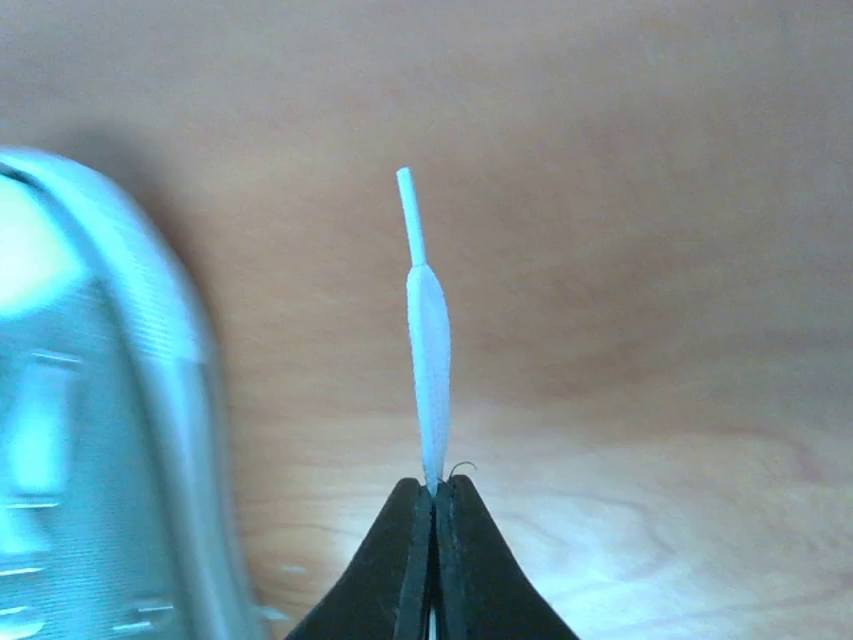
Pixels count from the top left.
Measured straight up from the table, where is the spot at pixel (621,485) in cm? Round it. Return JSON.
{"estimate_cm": 0}
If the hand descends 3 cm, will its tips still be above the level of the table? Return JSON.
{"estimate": true}
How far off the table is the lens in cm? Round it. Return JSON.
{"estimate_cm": 15}
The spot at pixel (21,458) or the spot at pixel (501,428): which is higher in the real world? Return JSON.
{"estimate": "spot at pixel (21,458)"}
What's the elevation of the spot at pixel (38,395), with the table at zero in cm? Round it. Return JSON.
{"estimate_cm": 5}
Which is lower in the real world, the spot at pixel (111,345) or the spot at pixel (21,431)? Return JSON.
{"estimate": "spot at pixel (111,345)"}
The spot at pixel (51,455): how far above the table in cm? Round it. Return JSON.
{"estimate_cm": 5}
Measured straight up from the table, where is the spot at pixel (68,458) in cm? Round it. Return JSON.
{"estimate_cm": 5}
